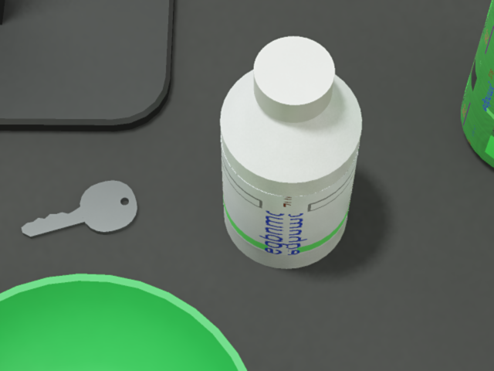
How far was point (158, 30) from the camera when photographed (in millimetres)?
595

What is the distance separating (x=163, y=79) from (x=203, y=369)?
15.2 centimetres

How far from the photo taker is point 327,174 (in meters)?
0.476

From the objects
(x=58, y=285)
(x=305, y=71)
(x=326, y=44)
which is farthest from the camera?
(x=326, y=44)

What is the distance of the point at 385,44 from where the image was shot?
23.74 inches

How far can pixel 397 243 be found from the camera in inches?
21.78

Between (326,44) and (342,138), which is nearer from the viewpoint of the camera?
(342,138)

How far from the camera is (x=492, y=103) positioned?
530mm

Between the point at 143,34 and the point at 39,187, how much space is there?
9.1 centimetres

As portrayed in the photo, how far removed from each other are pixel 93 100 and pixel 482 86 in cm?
18.0

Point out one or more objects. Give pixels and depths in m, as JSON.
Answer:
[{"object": "key", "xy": [93, 212], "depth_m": 0.557}]

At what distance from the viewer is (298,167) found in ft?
1.546

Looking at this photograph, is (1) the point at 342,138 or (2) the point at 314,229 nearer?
(1) the point at 342,138

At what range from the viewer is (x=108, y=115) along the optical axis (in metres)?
0.573

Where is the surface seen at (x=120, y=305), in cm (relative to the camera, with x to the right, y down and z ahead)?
(-5.2, 4.9, 50.4)

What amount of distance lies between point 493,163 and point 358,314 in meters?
0.095

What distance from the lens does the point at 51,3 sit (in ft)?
1.975

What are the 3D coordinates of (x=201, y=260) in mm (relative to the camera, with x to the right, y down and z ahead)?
(-21, 34, 549)
